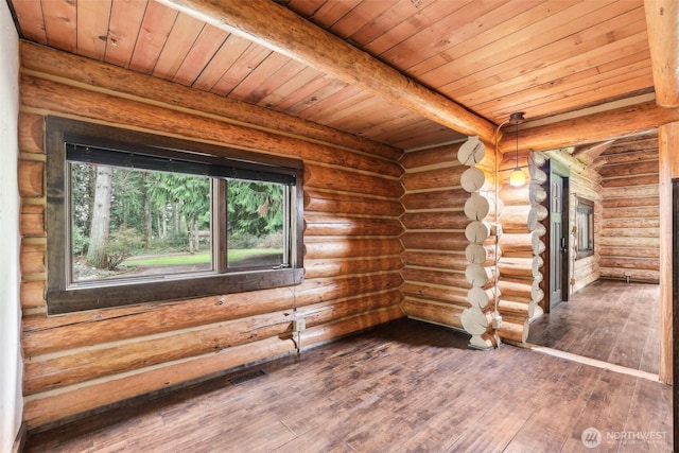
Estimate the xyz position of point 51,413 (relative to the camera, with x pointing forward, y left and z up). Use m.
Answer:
(2.20, 2.06, -1.34)

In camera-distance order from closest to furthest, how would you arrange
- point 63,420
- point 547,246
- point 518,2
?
point 518,2 < point 63,420 < point 547,246

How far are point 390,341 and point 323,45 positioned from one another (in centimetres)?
330

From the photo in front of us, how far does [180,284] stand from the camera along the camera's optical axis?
276 centimetres

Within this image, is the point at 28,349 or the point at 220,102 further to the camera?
the point at 220,102

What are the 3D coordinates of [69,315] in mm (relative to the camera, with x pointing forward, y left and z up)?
(2283, 2004, -661)

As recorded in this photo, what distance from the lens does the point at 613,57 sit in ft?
7.72

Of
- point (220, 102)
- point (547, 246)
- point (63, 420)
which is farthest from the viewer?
point (547, 246)

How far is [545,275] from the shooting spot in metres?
5.30

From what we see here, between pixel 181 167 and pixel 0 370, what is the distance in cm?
178

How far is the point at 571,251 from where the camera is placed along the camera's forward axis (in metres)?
6.34

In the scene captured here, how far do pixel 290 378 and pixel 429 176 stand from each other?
322 centimetres

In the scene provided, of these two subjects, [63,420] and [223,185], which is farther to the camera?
[223,185]

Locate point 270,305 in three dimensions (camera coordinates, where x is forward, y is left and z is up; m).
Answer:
(3.35, 0.76, -0.85)

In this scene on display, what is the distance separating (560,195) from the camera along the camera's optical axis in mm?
6082

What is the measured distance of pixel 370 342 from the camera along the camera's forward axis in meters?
3.84

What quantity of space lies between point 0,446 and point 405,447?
226 centimetres

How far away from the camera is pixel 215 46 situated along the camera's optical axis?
2.19 metres

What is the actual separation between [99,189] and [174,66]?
120 cm

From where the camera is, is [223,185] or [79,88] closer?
[79,88]

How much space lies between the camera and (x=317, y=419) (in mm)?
2307

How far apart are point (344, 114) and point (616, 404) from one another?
3583 millimetres

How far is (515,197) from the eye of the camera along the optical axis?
3896mm
